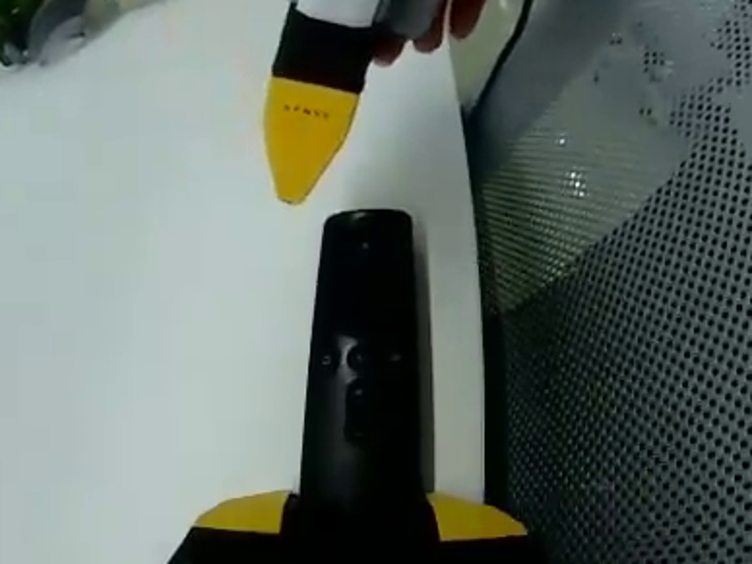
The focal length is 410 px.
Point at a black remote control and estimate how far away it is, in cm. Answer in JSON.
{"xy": [361, 518], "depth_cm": 10.2}
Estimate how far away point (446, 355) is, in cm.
15.2
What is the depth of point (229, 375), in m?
0.150
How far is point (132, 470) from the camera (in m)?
0.128
